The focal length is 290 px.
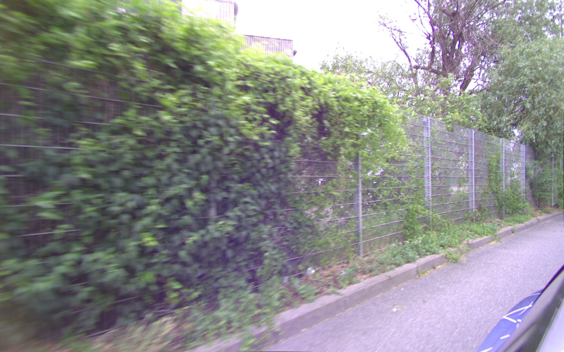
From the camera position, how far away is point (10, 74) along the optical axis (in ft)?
7.20

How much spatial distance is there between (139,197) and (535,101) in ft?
49.7

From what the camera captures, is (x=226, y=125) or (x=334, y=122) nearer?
(x=226, y=125)

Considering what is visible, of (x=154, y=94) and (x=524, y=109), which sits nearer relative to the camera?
(x=154, y=94)

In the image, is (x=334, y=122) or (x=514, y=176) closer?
(x=334, y=122)

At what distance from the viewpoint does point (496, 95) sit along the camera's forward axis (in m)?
12.5

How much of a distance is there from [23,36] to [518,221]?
11.2 m

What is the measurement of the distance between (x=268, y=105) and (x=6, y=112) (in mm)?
2223

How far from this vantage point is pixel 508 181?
9.42 meters

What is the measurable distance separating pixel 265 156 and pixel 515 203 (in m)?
10.3

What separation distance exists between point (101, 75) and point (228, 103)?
115 cm

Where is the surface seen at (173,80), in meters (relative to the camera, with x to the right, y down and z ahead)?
(-0.97, -0.82, 2.69)

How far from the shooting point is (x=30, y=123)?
6.88ft

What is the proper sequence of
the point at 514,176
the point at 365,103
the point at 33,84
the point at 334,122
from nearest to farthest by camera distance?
1. the point at 33,84
2. the point at 334,122
3. the point at 365,103
4. the point at 514,176

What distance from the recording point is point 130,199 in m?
2.37

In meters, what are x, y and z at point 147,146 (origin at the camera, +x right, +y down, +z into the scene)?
(-1.17, -0.22, 2.59)

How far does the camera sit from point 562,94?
1039 cm

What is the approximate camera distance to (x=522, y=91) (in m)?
11.9

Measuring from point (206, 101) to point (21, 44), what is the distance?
1.33m

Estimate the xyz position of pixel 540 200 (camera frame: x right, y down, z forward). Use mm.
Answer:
(10688, 1101, 11868)

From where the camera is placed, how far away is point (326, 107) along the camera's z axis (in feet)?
12.7

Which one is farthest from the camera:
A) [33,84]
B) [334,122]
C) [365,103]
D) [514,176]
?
[514,176]

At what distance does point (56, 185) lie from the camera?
6.93ft
